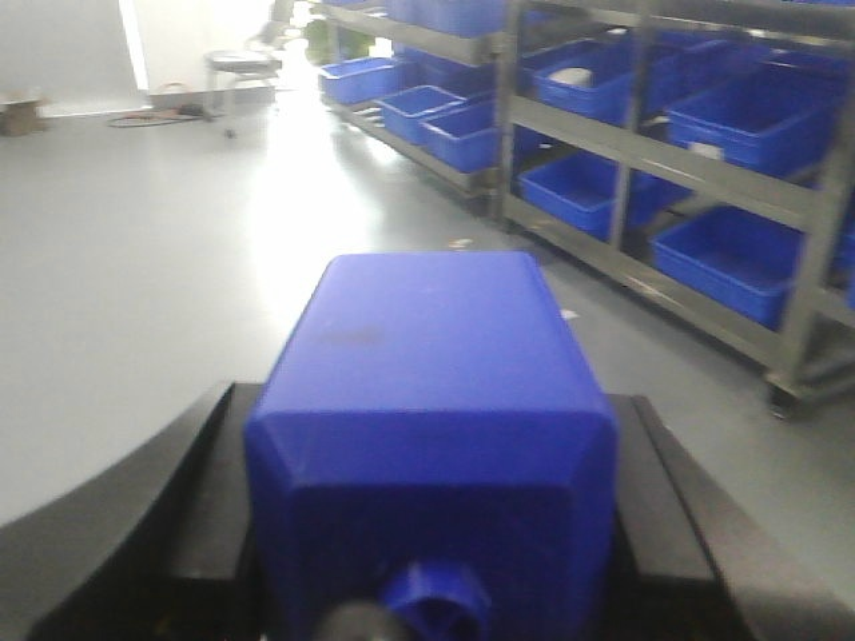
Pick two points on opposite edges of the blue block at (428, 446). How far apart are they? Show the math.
Real size: about 4.2 cm
Opposite edges: (246, 446), (615, 446)
Apparent size = 615 - 246 = 369 px
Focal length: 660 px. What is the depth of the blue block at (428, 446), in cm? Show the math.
Depth = focal length * real size / apparent size = 660 * 4.2 / 369 = 7.5 cm
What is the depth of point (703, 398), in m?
1.704
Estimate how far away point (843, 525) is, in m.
1.349
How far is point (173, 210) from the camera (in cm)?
300.6
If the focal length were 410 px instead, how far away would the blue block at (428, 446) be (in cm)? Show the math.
Depth = focal length * real size / apparent size = 410 * 4.2 / 369 = 4.7 cm
